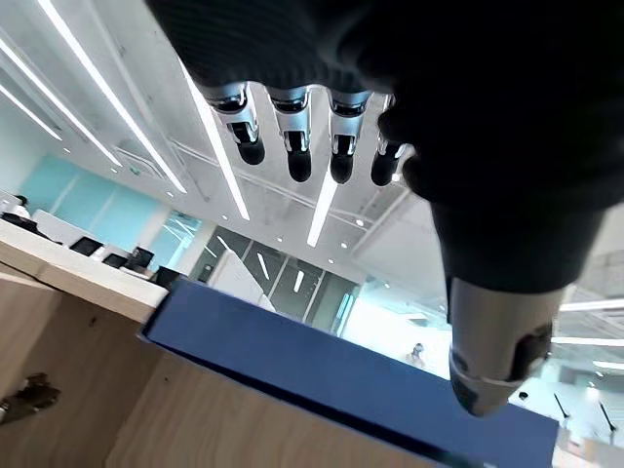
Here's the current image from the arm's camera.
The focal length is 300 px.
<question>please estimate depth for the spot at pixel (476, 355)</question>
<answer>approximately 77 millimeters</answer>
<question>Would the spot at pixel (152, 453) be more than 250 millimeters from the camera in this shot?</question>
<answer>yes</answer>
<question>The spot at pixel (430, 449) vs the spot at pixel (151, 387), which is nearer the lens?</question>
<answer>the spot at pixel (430, 449)</answer>
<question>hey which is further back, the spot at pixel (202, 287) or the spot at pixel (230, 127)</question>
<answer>the spot at pixel (202, 287)</answer>
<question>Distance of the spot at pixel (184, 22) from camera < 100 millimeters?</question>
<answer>yes</answer>
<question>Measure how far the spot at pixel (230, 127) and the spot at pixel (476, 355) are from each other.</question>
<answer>approximately 129 millimeters</answer>
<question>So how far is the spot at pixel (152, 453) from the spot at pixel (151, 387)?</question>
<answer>approximately 88 millimeters</answer>
